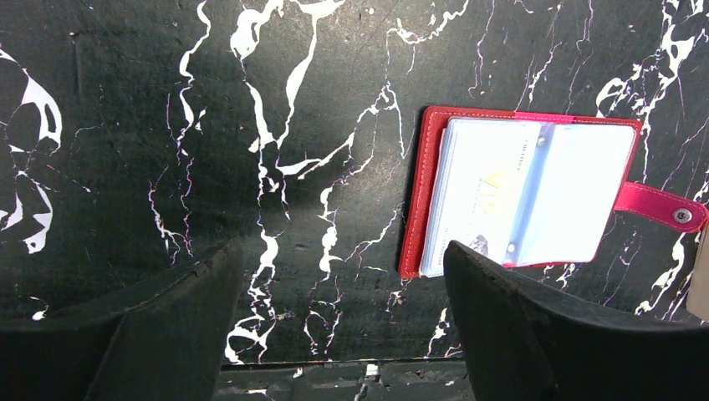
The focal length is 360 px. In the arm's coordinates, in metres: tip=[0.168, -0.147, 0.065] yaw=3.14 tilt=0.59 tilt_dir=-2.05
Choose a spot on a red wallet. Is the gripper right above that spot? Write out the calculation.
Red wallet: pixel (641, 200)
Spot straight below the gripper: (315, 204)
Gap right in the image ≈ 0.227 m
Gap up in the image ≈ -0.017 m
Image right, in the arm's axes = (cos(yaw), sin(yaw)) = (cos(3.14), sin(3.14)) = (-1.000, 0.002)
Image up, in the arm's axes = (-sin(yaw), cos(yaw)) = (-0.002, -1.000)
Move = gap right × image right + gap up × image up = 0.227 × (-1.000, 0.002) + (-0.017) × (-0.002, -1.000) = (-0.227, 0.017) m
New position = tip + move = (0.168, -0.147) + (-0.227, 0.017) = (-0.059, -0.130) m
Length of the move = √((-0.227)² + 0.017²) = 0.228 m
Lined up (within 0.02 m)? 0.228 ≥ 0.02, so no
